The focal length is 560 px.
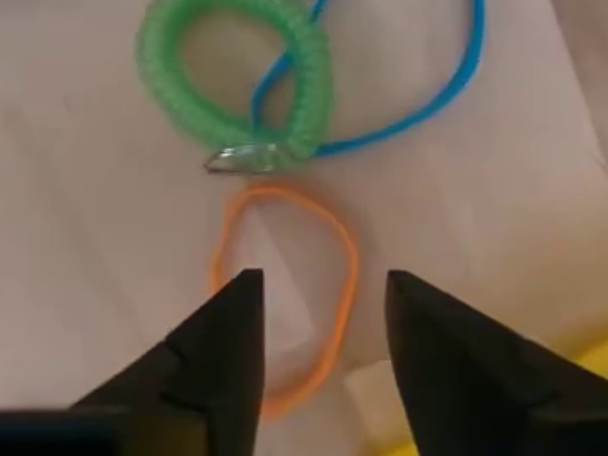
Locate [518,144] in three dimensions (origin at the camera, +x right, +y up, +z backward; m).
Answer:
(0.058, 0.023, -0.152)

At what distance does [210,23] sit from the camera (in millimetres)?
139

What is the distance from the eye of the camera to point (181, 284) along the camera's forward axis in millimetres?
159

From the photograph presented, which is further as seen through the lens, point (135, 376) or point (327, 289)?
point (327, 289)

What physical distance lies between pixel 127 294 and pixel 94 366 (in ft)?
0.08

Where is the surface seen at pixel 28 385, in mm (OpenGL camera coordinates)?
(-84, -48, -166)

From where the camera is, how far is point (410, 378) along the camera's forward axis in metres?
0.09

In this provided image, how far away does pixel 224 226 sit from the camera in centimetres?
15.5

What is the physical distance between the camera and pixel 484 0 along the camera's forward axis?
0.461ft

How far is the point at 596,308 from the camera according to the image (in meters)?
0.17

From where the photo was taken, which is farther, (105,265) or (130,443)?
(105,265)

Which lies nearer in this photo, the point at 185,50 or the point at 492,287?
the point at 185,50

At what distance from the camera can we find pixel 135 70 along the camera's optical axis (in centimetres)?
14.1

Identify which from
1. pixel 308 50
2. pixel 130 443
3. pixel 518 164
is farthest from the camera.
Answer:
pixel 518 164

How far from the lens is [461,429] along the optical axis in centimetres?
7.6

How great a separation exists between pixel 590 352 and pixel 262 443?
101 mm

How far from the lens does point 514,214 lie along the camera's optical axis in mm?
157

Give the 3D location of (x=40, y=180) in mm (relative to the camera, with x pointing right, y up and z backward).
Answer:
(-73, 13, -148)

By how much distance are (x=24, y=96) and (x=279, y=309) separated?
0.299 ft

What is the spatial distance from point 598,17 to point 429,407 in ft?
0.38

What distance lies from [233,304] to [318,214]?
7.2cm

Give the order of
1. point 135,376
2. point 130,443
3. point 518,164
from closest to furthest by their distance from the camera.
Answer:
point 130,443, point 135,376, point 518,164

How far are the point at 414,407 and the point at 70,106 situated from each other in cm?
11.3
